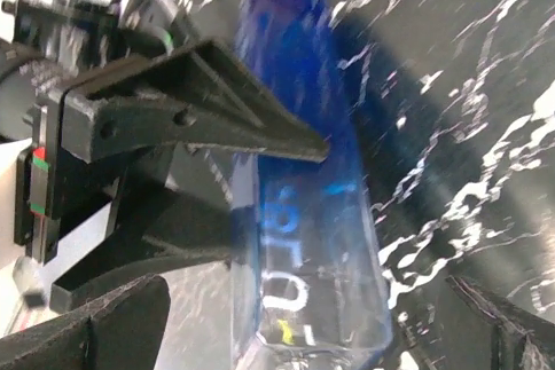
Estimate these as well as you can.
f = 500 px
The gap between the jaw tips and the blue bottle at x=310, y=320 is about 5.8 cm.
